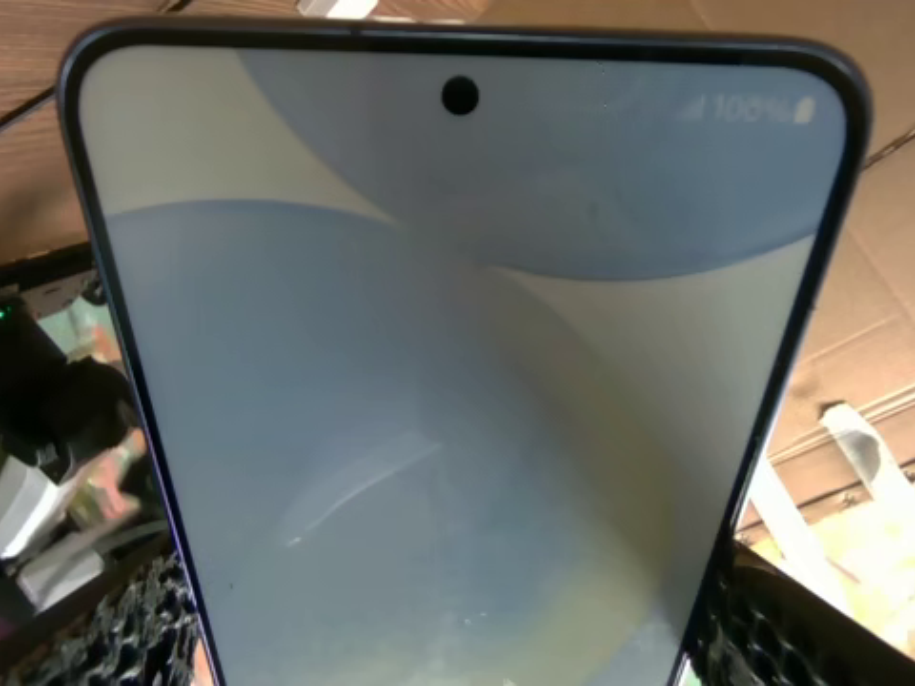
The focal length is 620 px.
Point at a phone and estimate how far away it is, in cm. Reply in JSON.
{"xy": [464, 237], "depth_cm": 6.1}
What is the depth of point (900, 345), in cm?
79.1
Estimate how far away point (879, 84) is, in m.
0.699
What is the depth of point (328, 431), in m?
0.072
